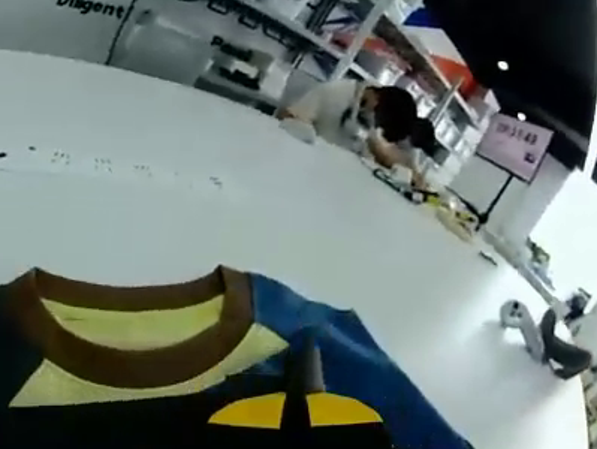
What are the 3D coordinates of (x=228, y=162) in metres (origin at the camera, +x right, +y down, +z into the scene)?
(-0.094, -0.085, 0.417)

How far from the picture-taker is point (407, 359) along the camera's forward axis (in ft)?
0.782

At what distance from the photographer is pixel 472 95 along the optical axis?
427.0 cm

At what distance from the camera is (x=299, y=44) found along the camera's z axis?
257.2 cm

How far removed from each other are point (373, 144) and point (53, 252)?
1.535 meters

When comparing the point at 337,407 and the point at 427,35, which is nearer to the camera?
the point at 337,407

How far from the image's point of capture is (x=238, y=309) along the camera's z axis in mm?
184

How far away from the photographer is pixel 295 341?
18.4cm

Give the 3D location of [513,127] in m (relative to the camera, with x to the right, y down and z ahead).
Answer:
(1.379, -0.649, 1.631)

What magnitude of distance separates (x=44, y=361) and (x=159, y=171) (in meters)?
0.233

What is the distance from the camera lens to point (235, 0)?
5.397ft

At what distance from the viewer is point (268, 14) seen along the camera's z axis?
169.3 cm

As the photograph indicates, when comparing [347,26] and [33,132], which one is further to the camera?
[347,26]

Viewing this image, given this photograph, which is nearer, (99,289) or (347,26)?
(99,289)

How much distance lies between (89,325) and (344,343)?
159mm

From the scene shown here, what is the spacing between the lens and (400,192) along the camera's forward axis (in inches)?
40.52

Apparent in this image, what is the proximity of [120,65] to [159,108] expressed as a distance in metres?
1.323
